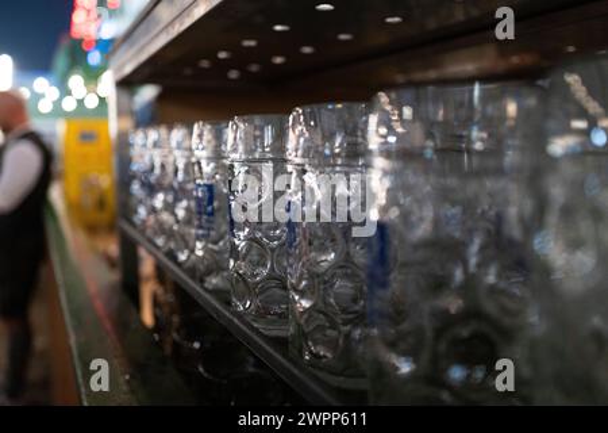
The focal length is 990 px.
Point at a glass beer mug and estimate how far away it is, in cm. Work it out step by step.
Pixel: (328, 241)
Endpoints: (326, 106), (334, 384)
Apparent size = sqrt((334 - 326)^2 + (384 - 106)^2) = 278 px
Real size: about 20.0 cm
Depth = focal length * real size / apparent size = 990 * 20.0 / 278 = 71.2 cm
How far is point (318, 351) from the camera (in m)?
0.706
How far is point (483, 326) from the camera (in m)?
0.573
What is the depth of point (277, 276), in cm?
83.9
